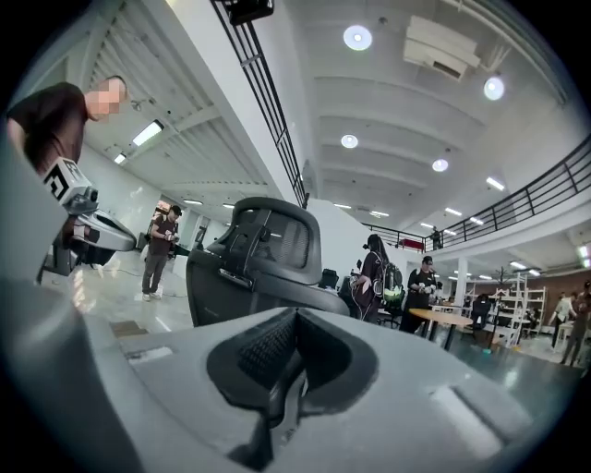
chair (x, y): (266, 252)
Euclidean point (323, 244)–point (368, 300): 3.14 meters.
